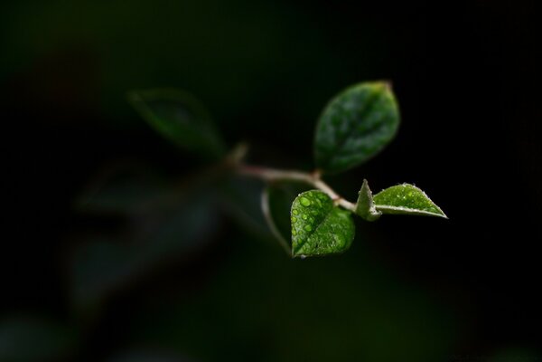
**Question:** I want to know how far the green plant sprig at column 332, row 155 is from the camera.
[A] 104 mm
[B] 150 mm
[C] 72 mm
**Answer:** B

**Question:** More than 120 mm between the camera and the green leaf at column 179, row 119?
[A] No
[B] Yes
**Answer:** B

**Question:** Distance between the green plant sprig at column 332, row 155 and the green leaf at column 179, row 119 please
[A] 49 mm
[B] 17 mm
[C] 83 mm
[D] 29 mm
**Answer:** D

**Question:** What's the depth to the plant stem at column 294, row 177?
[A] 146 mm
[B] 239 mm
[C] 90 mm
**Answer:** A

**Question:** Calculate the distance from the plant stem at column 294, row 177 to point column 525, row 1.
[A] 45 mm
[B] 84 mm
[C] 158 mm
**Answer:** B

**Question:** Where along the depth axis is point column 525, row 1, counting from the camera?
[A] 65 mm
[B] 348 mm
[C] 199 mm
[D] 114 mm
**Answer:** C

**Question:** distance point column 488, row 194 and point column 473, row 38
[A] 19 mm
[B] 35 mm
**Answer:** B

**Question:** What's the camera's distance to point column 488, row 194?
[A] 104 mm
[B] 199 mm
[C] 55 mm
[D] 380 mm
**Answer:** B

